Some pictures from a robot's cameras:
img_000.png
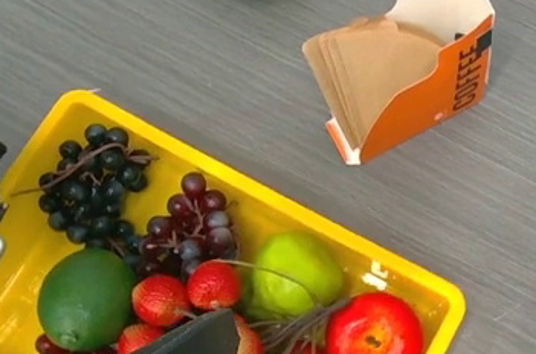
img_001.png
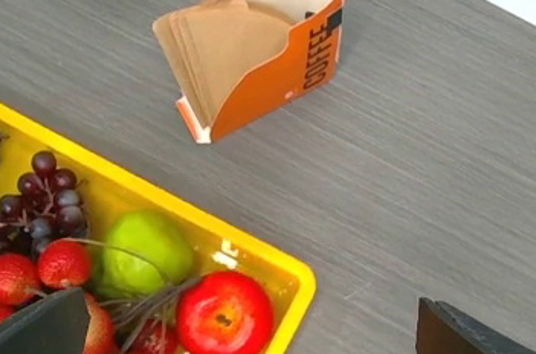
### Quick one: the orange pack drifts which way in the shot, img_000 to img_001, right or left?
left

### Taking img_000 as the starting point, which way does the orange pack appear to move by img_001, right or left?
left

